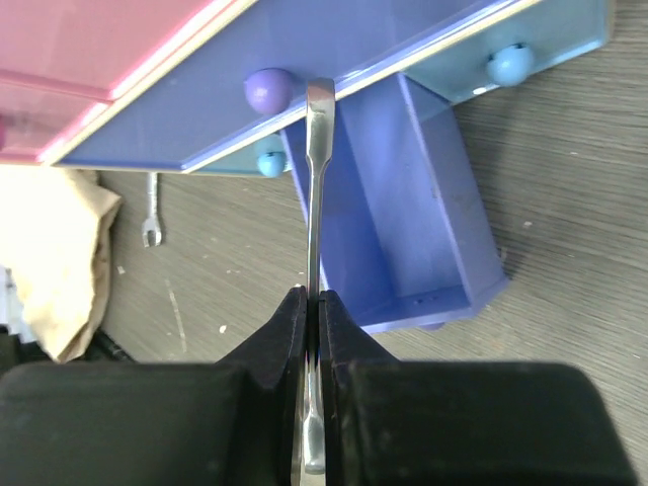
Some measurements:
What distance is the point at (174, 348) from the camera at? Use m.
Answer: Somewhere near 0.430 m.
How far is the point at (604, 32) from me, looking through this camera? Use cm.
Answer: 17.6 cm.
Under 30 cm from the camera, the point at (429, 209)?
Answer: yep
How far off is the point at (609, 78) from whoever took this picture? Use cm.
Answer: It's 18.8 cm away.
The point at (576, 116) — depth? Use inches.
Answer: Roughly 7.8 in from the viewpoint.
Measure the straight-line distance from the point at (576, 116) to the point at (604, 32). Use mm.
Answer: About 37 mm.
